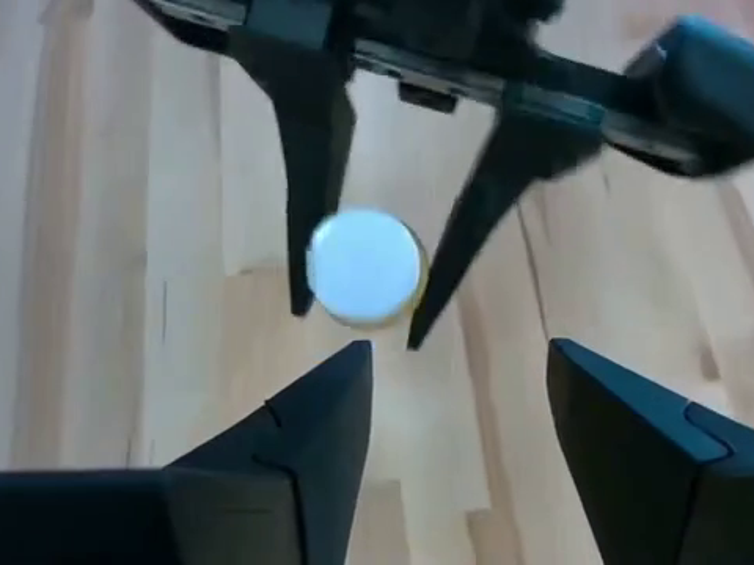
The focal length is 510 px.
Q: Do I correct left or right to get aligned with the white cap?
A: Left.
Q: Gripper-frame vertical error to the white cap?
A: 0.019 metres up.
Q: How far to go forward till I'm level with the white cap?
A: 0.020 metres.
